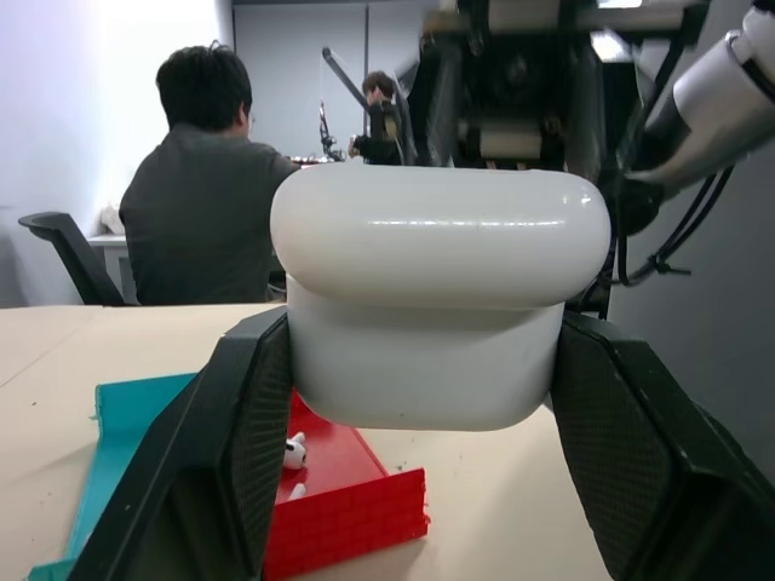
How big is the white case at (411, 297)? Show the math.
True size ≈ 4.8 cm
Opposite edges: (289, 292), (562, 304)
Apparent size = √((562 − 289)² + (304 − 292)²) = 273 px
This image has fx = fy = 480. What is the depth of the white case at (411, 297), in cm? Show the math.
Depth = focal length × true size ÷ apparent size = 480 × 4.8 ÷ 273 = 8.4 cm
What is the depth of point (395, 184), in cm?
7.5
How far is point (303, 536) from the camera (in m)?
0.20
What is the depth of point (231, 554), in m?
0.07
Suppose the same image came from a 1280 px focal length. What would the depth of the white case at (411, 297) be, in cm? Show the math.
Depth = focal length × true size ÷ apparent size = 1280 × 4.8 ÷ 273 = 22.5 cm
